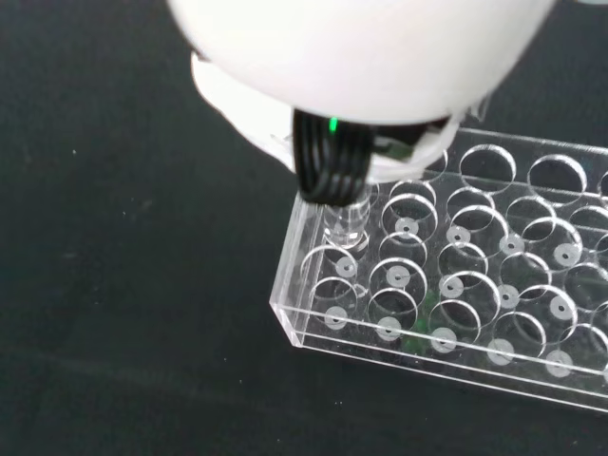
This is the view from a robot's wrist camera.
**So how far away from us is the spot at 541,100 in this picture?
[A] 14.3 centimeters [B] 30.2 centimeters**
[B]

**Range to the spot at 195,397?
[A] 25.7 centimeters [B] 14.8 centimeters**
[A]

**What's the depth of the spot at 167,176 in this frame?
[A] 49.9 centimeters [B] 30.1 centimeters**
[B]

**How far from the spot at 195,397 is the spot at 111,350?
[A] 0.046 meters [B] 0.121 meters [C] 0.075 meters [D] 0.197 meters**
[A]

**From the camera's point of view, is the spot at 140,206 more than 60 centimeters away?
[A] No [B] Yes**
[A]

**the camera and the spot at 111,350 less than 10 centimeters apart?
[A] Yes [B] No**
[B]

